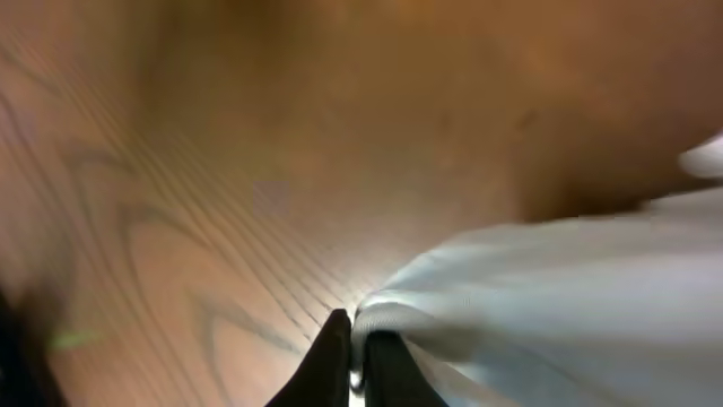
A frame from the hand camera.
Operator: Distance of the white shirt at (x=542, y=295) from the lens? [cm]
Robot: That's 15.5 centimeters.
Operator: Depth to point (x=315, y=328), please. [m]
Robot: Around 0.203 meters.
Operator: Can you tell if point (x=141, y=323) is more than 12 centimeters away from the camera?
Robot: yes
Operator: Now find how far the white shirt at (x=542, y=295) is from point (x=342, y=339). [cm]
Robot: Roughly 11.6 centimeters.
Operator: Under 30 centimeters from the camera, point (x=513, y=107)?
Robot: yes
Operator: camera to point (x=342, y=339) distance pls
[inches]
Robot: About 2.9 inches.
